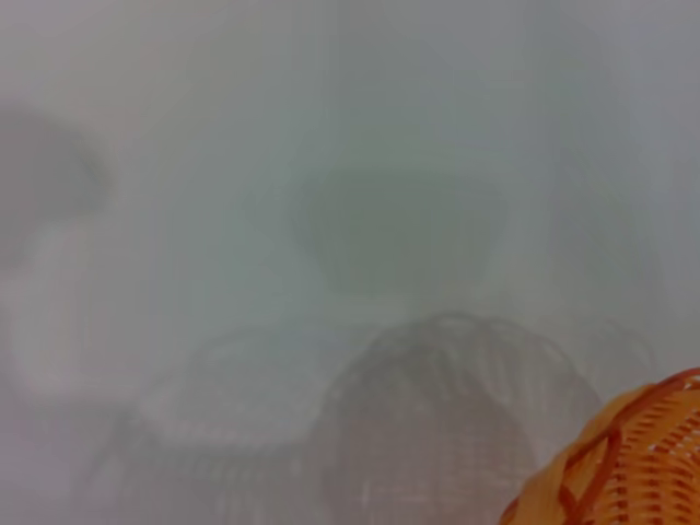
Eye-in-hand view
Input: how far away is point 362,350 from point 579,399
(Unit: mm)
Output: 127mm
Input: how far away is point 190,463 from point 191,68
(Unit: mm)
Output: 134mm
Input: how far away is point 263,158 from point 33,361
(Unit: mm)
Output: 104mm
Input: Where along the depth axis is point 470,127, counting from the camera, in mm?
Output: 312mm
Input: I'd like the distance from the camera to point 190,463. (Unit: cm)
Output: 20.9cm
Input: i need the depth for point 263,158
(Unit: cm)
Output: 24.5cm
